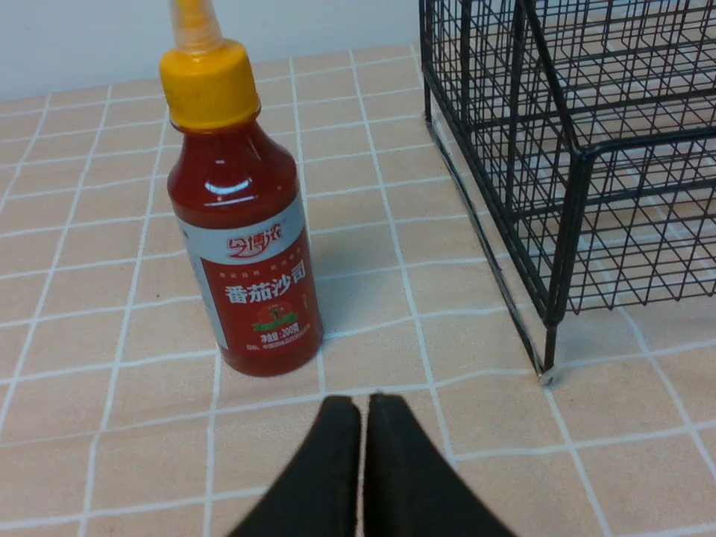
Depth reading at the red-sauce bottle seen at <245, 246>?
The camera is 256 millimetres from the red-sauce bottle seen at <245, 246>.
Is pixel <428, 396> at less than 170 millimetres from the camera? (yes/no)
no
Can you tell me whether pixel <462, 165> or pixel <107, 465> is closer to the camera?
pixel <107, 465>
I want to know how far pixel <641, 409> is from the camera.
Close to 288 millimetres.
